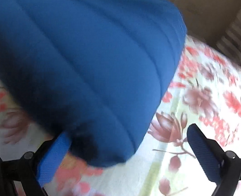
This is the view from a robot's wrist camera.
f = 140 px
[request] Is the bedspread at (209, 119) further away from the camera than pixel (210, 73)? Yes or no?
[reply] no
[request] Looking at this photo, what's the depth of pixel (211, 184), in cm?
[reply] 13.1 cm
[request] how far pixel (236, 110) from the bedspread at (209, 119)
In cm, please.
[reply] 11.2 cm
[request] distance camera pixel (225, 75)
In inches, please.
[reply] 12.8 in
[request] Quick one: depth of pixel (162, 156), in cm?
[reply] 15.5 cm
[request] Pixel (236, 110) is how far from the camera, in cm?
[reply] 23.5 cm
